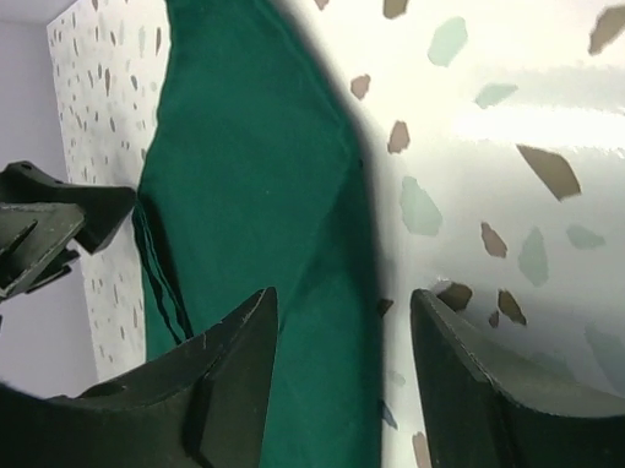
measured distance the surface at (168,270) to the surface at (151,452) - 300 mm.
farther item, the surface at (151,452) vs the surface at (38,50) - The surface at (38,50).
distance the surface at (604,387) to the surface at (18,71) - 767 mm.
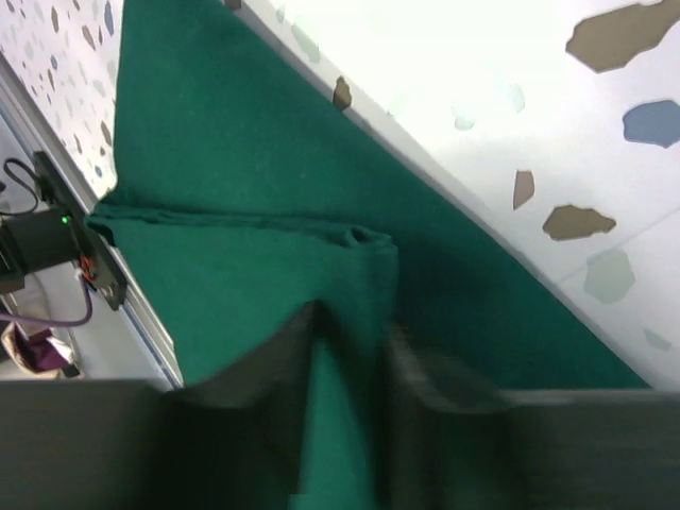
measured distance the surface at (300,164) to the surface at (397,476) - 116 mm.
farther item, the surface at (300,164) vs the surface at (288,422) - The surface at (300,164).
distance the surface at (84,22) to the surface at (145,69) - 169 mm.
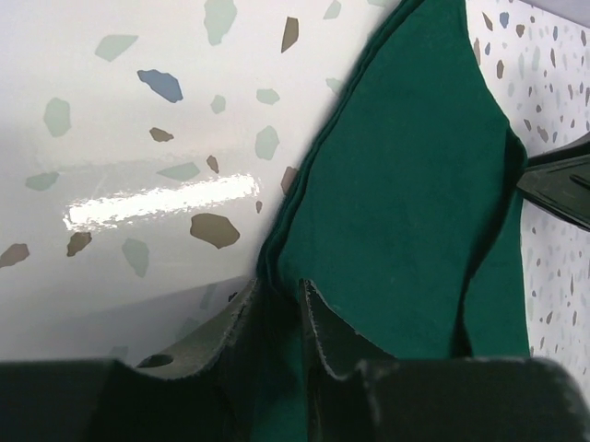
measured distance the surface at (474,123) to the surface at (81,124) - 239 mm.
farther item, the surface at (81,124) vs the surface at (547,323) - The surface at (547,323).
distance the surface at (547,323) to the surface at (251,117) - 388 mm.
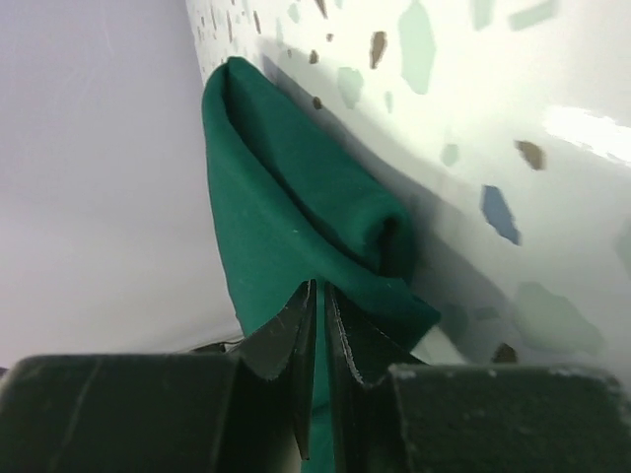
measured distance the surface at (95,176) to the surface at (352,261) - 674 mm.
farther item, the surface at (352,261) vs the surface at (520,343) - The surface at (352,261).
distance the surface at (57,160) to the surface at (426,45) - 695 mm.
